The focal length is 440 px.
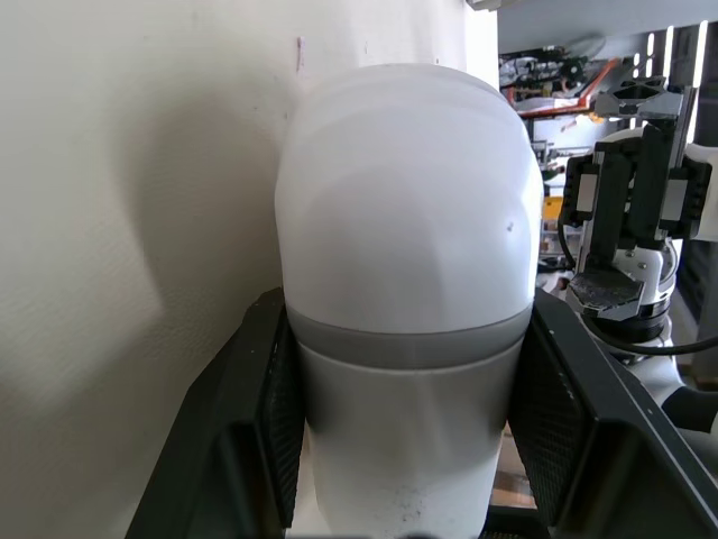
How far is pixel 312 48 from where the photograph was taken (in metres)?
0.112

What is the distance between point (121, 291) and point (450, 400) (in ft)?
0.176

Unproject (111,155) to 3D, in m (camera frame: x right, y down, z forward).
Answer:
(-0.037, -0.017, 0.064)

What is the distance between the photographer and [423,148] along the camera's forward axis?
0.198ft

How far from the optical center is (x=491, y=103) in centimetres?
6.8

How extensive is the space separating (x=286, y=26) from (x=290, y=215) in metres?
0.060

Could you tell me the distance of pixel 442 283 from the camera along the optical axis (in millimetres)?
60

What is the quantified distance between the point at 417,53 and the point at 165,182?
0.526ft

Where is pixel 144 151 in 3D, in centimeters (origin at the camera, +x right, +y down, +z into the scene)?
(-3.4, -1.9, 6.9)

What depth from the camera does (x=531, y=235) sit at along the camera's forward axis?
0.065m

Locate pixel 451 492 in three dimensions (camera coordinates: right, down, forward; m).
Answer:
(0.017, 0.042, 0.082)

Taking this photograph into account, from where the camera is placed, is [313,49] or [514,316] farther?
[313,49]

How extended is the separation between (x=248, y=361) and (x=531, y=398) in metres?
0.047

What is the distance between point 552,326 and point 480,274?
0.019 metres

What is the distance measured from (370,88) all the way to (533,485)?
0.235ft

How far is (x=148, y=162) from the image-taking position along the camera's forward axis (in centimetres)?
7.0

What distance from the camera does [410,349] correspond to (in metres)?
0.063

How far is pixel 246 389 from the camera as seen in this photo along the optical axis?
0.062m

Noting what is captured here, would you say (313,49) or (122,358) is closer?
(122,358)

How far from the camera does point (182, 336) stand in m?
0.076

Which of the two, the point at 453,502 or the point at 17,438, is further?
the point at 453,502
